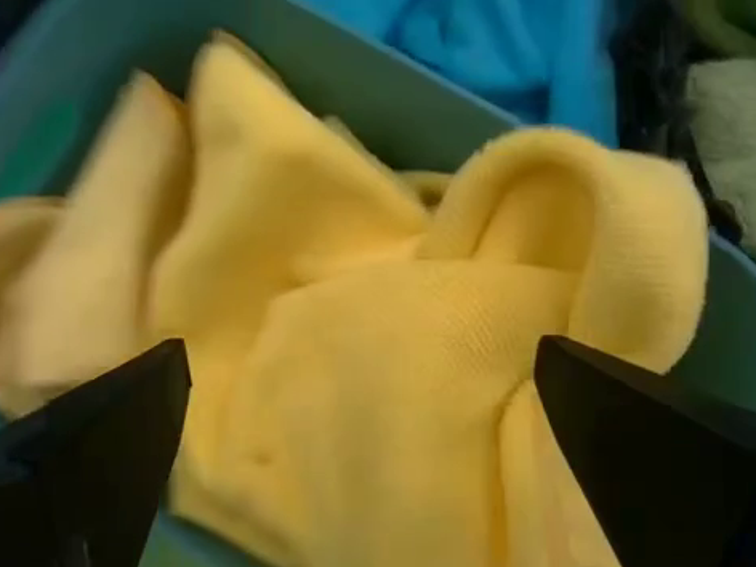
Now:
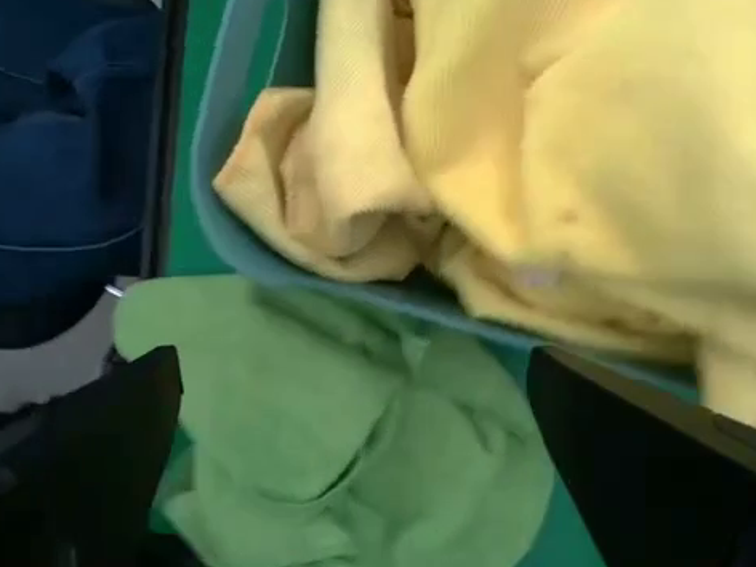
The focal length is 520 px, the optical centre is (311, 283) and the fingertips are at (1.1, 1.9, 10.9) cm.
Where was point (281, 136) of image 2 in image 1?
[12, 256]
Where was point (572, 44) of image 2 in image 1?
[327, 273]
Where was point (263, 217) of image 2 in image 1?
out of view
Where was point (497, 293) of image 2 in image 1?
[203, 497]
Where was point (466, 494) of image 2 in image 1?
out of view
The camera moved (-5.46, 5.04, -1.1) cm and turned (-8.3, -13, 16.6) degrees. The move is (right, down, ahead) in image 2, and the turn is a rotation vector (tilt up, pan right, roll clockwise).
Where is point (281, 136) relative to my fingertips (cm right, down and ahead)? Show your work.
Same point in image 1: (12, 256)
Lens distortion: small
With the camera's turn undone = (12, 256) rotated by (8.3, 13, -16.6) degrees = (144, 250)
Parallax in x = 144 - 281 = -137 px
Pixels from centre = 144 - 311 = -167 px
Depth = (focal length · move right - pixels from centre · move ahead) / parallax = (520 · (-5.46) - (-167) · (-1.1)) / (-137) = (-2839.2 - 183.7) / (-137) = -3022.9 / (-137) = 22.1 cm
Right of the camera = (x - centre x) · depth / focal length = (281 - 311) · 22.1 / 520 = -1.3 cm
Down from the camera = (y - centre y) · depth / focal length = (136 - 283) · 22.1 / 520 = -6.2 cm
Offset = (right, down, depth) - fingertips = (-1.3, -6.2, 22.1) - (1.1, 1.9, 10.9) = (-2.4, -8.1, 11.2) cm
Between the fingers? no
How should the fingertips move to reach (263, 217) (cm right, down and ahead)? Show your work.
Same point in image 1: out of view, so can't triangulate
Estimated depth ≈ 21.0 cm
Right of the camera = (x - centre x) · depth / focal length = (263 - 311) · 21.0 / 520 = -1.9 cm
Down from the camera = (y - centre y) · depth / focal length = (217 - 283) · 21.0 / 520 = -2.7 cm
Offset = (right, down, depth) - fingertips = (-1.9, -2.7, 21.0) - (1.1, 1.9, 10.9) = (-3.0, -4.6, 10.1) cm
Between the fingers? no
